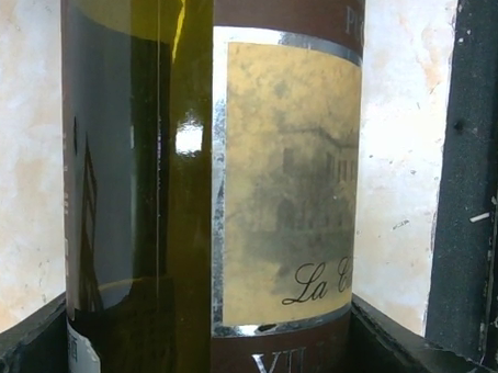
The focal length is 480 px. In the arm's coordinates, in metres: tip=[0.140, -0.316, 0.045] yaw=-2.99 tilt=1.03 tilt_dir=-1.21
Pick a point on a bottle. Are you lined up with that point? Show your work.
Bottle: pixel (211, 71)
Going straight down, the gripper lands at: (210, 303)
Gap right in the image ≈ 0.023 m
Gap up in the image ≈ 0.043 m
Image right, in the arm's axes = (cos(yaw), sin(yaw)) = (cos(-2.99), sin(-2.99)) = (-0.989, -0.151)
Image up, in the arm's axes = (-sin(yaw), cos(yaw)) = (0.151, -0.989)
Move = gap right * image right + gap up * image up = 0.023 * (-0.989, -0.151) + 0.043 * (0.151, -0.989) = (-0.016, -0.046) m
New position = tip + move = (0.140, -0.316) + (-0.016, -0.046) = (0.124, -0.362) m
Length of the move = sqrt((-0.016)^2 + (-0.046)^2) = 0.049 m
Lined up (within 0.02 m)? 0.049 >= 0.02, so no
